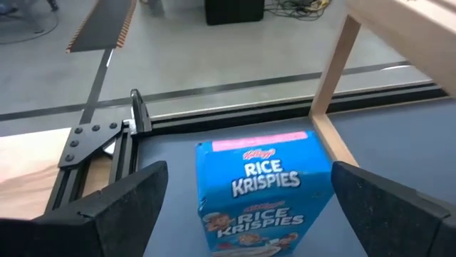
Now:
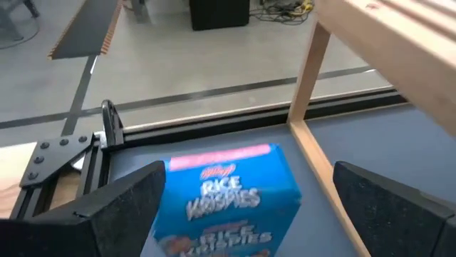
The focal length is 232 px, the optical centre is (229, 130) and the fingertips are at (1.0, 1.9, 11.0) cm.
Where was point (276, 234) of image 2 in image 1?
[307, 218]
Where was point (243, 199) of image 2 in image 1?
[284, 181]
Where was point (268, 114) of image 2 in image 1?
[290, 107]
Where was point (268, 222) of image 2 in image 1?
[302, 205]
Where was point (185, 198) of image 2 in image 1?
[230, 177]
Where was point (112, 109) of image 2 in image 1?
[140, 99]
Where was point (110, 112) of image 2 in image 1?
[139, 101]
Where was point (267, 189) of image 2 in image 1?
[307, 172]
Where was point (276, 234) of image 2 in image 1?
[308, 218]
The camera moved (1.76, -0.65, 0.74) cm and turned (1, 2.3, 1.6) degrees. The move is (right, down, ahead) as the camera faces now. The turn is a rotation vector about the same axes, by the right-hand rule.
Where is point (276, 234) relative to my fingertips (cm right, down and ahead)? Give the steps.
In image 1: (307, 218)
Lens distortion: small
With the camera's turn undone = (307, 218) rotated by (-1, -2.3, -1.6) degrees = (300, 219)
Shift in x = 300 − 276 = 24 px
Pixels from centre = 300 − 229 = 71 px
Depth = (focal length × move right − pixels from centre × move ahead) / shift = (232 × 1.76 − 71 × 0.74) / 24 = (408.32 − 52.54) / 24 = 355.78 / 24 = 14.8 cm
Right of the camera = (x − centre x) × depth / focal length = (276 − 229) × 14.8 / 232 = 3.0 cm
Down from the camera = (y − centre y) × depth / focal length = (234 − 130) × 14.8 / 232 = 6.6 cm
From the fingertips = (right, down, depth) − fingertips = (3.0, 6.6, 14.8) − (1.0, 1.9, 11.0) = (2.0, 4.7, 3.8) cm
Would the fingertips close on that exact spot? no
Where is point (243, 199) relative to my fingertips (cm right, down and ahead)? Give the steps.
In image 1: (284, 181)
Lens distortion: small
With the camera's turn undone = (284, 181) rotated by (-1, -2.3, -1.6) degrees = (276, 183)
Shift in x = 276 − 243 = 33 px
Pixels from centre = 276 − 229 = 47 px
Depth = (focal length × move right − pixels from centre × move ahead) / shift = (232 × 1.76 − 47 × 0.74) / 33 = (408.32 − 34.78) / 33 = 373.54 / 33 = 11.3 cm
Right of the camera = (x − centre x) × depth / focal length = (243 − 229) × 11.3 / 232 = 0.7 cm
Down from the camera = (y − centre y) × depth / focal length = (199 − 130) × 11.3 / 232 = 3.4 cm
From the fingertips = (right, down, depth) − fingertips = (0.7, 3.4, 11.3) − (1.0, 1.9, 11.0) = (-0.3, 1.5, 0.3) cm
Would the fingertips close on that exact spot? maybe
